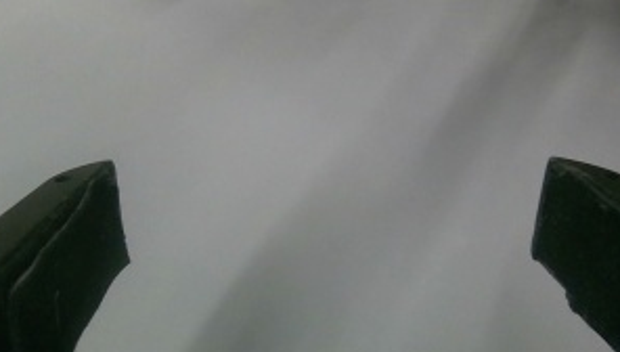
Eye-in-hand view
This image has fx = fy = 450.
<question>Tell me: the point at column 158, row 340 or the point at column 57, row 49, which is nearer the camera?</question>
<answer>point at column 158, row 340</answer>
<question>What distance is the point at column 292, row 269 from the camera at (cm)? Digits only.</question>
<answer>16.4</answer>
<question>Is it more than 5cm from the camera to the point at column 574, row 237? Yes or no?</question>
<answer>Yes</answer>
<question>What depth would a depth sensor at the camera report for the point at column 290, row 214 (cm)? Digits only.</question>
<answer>17.5</answer>
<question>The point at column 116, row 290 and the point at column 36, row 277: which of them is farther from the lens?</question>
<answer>point at column 116, row 290</answer>
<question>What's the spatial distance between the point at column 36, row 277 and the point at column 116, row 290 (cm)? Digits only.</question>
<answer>9.5</answer>
